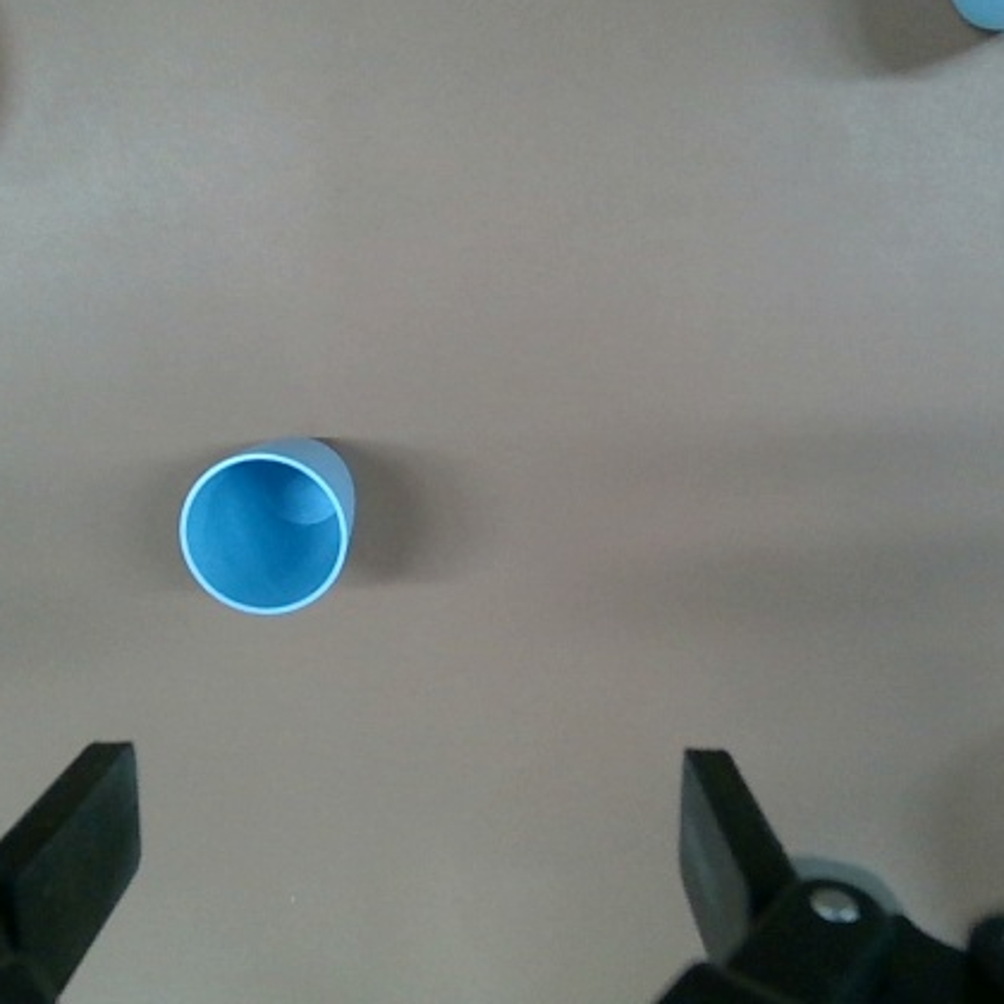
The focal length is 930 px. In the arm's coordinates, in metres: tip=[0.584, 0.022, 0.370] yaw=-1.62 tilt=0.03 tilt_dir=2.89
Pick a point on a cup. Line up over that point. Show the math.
Cup: at (268, 515)
Going straight down, the gripper lands at: (459, 440)
Error right in the image ~ -0.107 m
Error up in the image ~ -0.038 m
Image right, in the arm's axes = (cos(yaw), sin(yaw)) = (cos(-1.62), sin(-1.62)) = (-0.049, -0.999)
Image up, in the arm's axes = (-sin(yaw), cos(yaw)) = (0.999, -0.049)
Move = error right * image right + error up * image up = -0.107 * (-0.049, -0.999) + (-0.038) * (0.999, -0.049) = (-0.033, 0.109) m
Goal = tip + move = (0.584, 0.022) + (-0.033, 0.109) = (0.551, 0.131) m
Distance to move = sqrt((-0.033)**2 + 0.109**2) = 0.114 m
Lined up already (within 0.02 m)? 0.114 >= 0.02, so no
